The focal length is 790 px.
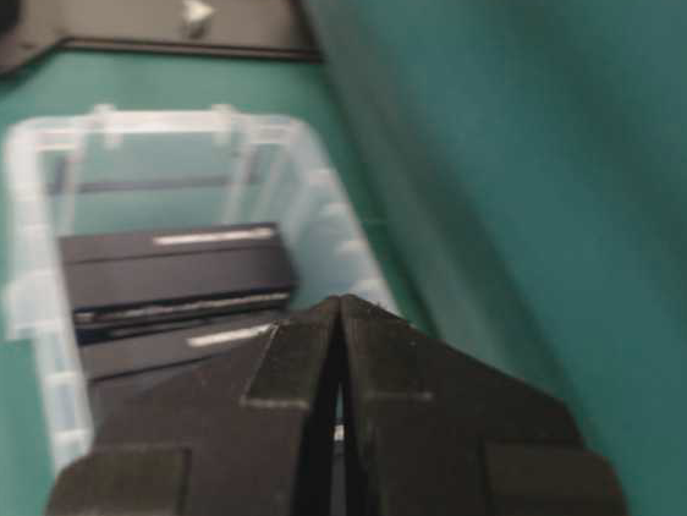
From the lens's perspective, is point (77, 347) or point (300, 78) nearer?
point (77, 347)

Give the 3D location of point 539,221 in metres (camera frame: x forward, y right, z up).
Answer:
(0.620, 0.153, 0.028)

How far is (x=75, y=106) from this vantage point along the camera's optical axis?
2.316 ft

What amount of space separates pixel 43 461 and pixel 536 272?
38.1 cm

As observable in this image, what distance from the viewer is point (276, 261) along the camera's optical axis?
518 millimetres

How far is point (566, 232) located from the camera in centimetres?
59.5

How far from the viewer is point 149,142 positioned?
19.37 inches

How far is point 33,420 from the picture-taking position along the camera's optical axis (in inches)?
20.07

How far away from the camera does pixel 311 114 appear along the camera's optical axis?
0.806 meters

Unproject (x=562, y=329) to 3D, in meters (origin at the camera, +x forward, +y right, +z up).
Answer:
(0.601, 0.166, -0.054)

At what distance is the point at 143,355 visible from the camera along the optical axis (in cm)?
44.2

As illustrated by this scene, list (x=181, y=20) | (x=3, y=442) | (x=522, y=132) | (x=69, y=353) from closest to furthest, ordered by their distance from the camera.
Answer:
1. (x=69, y=353)
2. (x=3, y=442)
3. (x=522, y=132)
4. (x=181, y=20)

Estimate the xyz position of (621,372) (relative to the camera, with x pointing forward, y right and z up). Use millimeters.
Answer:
(554, 194, -80)

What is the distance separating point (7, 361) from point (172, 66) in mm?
366

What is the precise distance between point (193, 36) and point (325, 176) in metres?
0.379

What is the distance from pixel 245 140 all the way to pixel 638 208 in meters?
0.268

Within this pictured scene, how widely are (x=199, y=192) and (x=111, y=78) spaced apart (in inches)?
10.23

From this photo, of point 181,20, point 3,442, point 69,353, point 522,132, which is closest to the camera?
point 69,353

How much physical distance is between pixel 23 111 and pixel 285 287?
1.070ft

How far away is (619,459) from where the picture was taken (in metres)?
0.561

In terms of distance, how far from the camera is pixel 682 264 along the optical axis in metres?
0.507

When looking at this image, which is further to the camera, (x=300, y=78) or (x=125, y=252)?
(x=300, y=78)

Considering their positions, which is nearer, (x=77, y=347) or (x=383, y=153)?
(x=77, y=347)
